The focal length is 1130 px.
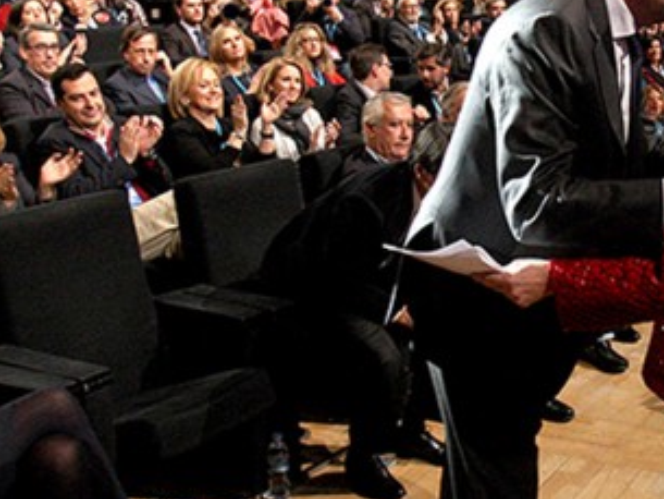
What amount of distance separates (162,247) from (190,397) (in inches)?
28.4

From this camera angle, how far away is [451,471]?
158cm

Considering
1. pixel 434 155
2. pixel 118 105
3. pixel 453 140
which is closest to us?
pixel 453 140

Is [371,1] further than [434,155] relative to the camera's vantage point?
Yes

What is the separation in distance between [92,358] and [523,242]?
1.38m

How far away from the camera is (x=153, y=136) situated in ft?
11.8

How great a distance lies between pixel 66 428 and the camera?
1.95 metres

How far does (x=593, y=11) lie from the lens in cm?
133

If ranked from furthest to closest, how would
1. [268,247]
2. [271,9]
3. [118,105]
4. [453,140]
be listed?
[271,9]
[118,105]
[268,247]
[453,140]

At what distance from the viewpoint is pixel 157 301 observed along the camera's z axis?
267cm

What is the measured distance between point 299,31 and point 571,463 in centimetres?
318

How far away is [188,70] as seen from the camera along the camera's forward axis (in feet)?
12.5

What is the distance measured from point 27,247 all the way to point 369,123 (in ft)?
4.05

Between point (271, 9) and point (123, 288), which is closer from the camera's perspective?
point (123, 288)

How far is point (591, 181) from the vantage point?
50.5 inches

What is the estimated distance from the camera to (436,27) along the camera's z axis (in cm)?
763

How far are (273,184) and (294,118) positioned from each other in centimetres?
117

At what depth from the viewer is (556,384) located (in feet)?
4.89

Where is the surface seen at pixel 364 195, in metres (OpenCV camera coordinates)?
(0.07, -0.12, 2.54)

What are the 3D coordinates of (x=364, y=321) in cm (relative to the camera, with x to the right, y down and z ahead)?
(8, 17, 265)

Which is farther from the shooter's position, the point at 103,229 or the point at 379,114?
the point at 379,114

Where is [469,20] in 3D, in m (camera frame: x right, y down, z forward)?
(0.98, -1.64, 8.07)

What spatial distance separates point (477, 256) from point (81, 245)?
1373 mm
